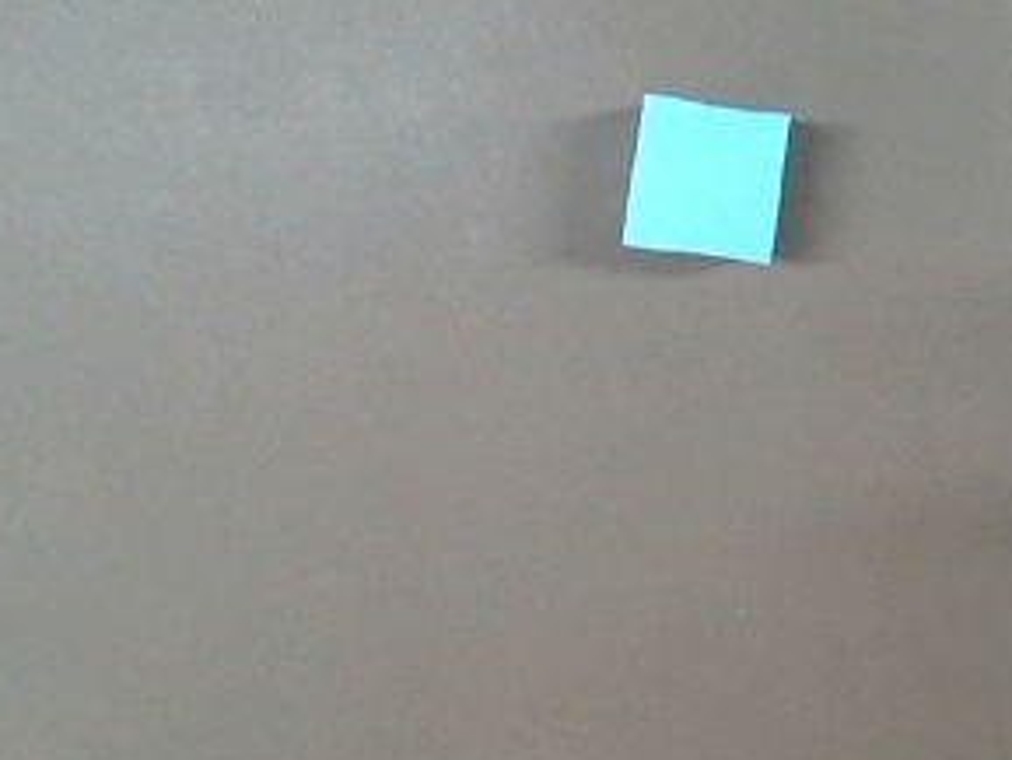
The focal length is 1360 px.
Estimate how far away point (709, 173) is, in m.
0.535
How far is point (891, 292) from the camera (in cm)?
60.0
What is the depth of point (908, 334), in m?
0.603
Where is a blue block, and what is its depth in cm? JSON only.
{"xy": [709, 162], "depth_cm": 53.4}
